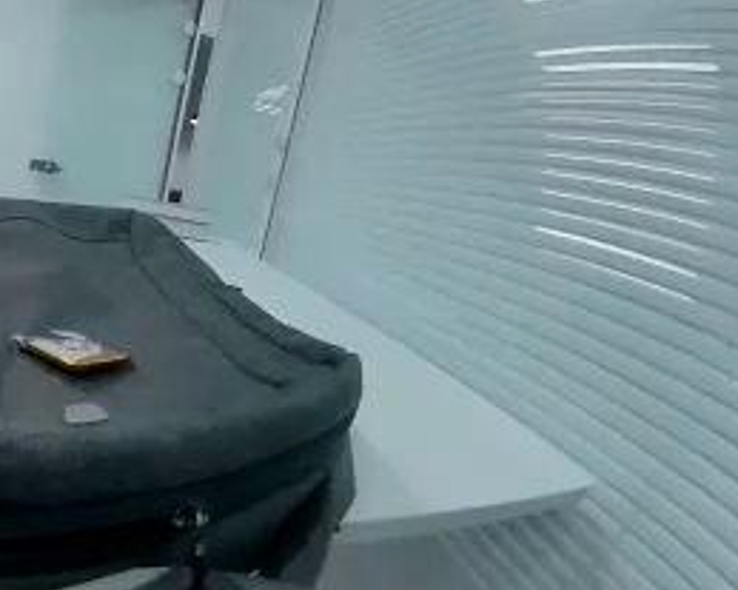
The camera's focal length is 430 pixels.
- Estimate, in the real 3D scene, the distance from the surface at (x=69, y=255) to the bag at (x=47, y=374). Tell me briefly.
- Straight line: 183 millimetres.
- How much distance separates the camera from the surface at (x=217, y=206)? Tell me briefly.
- Depth: 1486 millimetres.
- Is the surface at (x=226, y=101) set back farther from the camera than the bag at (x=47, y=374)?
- yes
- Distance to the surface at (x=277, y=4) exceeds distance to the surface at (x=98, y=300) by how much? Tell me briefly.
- Depth difference is 998 millimetres.
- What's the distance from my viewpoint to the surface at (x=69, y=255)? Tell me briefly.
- 312 millimetres or so.
